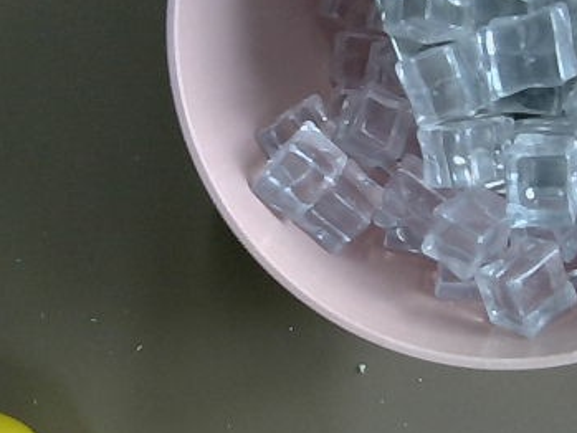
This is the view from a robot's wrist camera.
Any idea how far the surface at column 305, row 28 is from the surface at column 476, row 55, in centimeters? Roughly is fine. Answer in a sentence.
The surface at column 476, row 55 lies at a distance from the surface at column 305, row 28 of about 9 cm.

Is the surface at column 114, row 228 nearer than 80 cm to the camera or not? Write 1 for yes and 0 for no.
1

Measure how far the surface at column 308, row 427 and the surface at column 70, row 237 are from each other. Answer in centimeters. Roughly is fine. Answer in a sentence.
As the crow flies, the surface at column 308, row 427 to the surface at column 70, row 237 is 14 cm.

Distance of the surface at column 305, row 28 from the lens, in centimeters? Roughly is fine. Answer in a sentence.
The surface at column 305, row 28 lies at roughly 30 cm from the camera.

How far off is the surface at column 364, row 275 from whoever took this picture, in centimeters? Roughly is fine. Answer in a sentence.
Measured from the camera, the surface at column 364, row 275 is 27 cm away.

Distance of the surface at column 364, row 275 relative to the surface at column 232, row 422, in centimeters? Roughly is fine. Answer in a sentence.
The straight-line distance between the surface at column 232, row 422 and the surface at column 364, row 275 is 11 cm.

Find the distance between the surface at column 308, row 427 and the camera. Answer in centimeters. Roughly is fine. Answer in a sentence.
The z-distance from the camera to the surface at column 308, row 427 is 34 cm.

